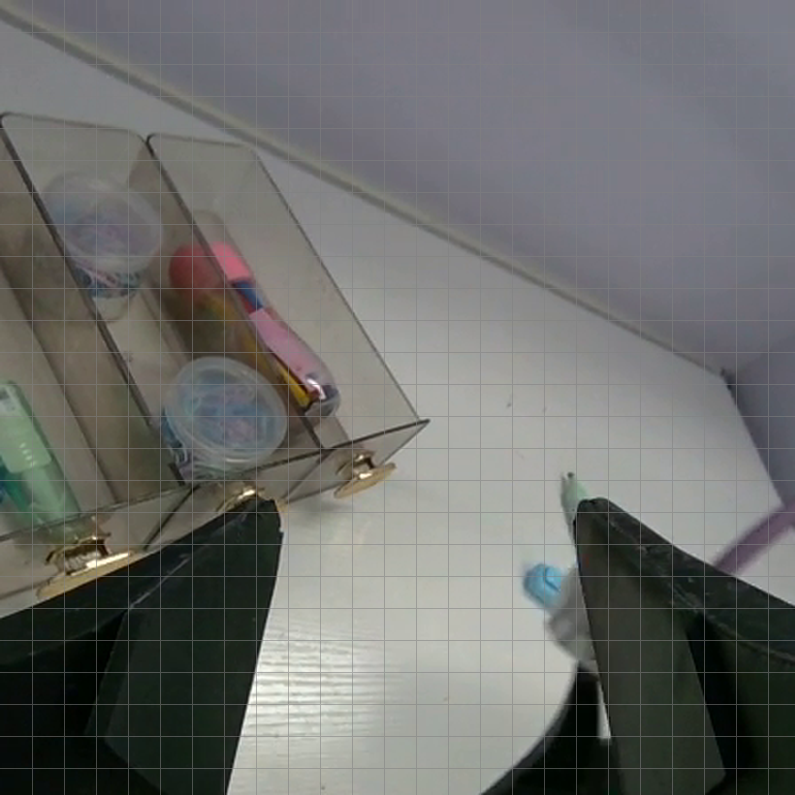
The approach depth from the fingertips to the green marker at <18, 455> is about 104 mm.
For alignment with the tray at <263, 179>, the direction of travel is left.
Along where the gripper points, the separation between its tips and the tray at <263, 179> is 333 mm.
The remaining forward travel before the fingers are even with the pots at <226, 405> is 154 mm.
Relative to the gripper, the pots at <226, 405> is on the left.
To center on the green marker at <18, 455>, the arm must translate left.
